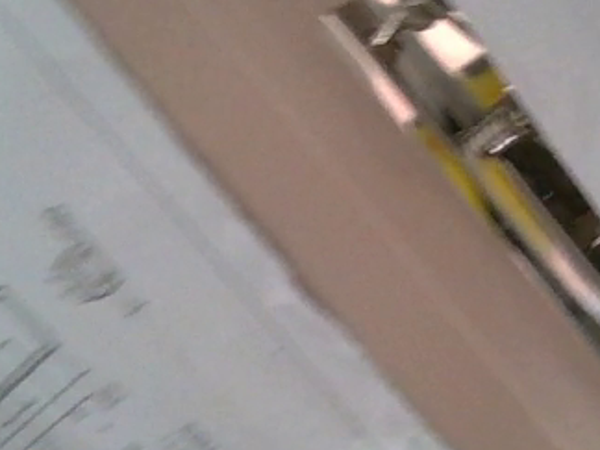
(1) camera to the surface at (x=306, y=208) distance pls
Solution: Approx. 14.1 centimetres
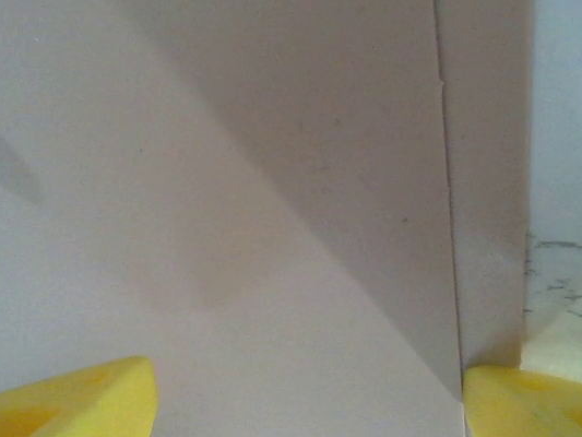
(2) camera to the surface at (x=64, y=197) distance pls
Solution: Approx. 10.6 centimetres
